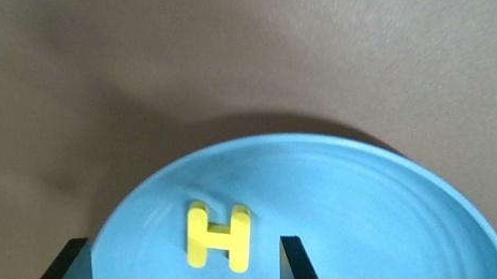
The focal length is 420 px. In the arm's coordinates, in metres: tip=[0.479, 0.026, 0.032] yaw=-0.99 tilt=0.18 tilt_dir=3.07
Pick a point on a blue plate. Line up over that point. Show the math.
Blue plate: pixel (383, 226)
Going straight down, the gripper lands at: (195, 213)
Error right in the image ~ 0.086 m
Error up in the image ~ -0.007 m
Image right, in the arm's axes = (cos(yaw), sin(yaw)) = (cos(-0.99), sin(-0.99)) = (0.549, -0.836)
Image up, in the arm's axes = (-sin(yaw), cos(yaw)) = (0.836, 0.549)
Move = error right * image right + error up * image up = 0.086 * (0.549, -0.836) + (-0.007) * (0.836, 0.549) = (0.041, -0.076) m
Goal = tip + move = (0.479, 0.026) + (0.041, -0.076) = (0.520, -0.050) m
Length of the move = sqrt(0.041**2 + (-0.076)**2) = 0.086 m
Lined up before moving (within 0.02 m)? 0.086 >= 0.02, so no
